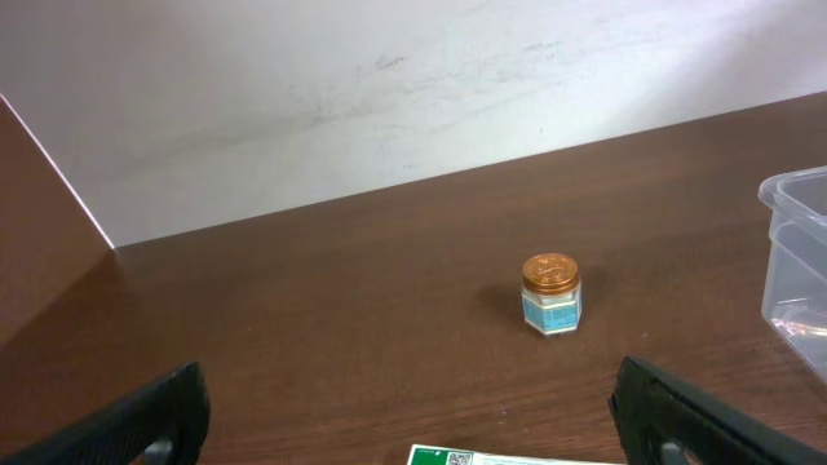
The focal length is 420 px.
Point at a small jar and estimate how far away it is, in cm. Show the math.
Position in the image: (552, 304)
Endpoints: (551, 253), (551, 333)
Span in pixels = 333 - 253 = 80 px
Actual span ≈ 6.0 cm
Depth = focal length · actual span / span in pixels = 420 · 6.0 / 80 = 31.5 cm
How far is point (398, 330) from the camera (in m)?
0.364
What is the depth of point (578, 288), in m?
0.301
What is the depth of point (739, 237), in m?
0.364
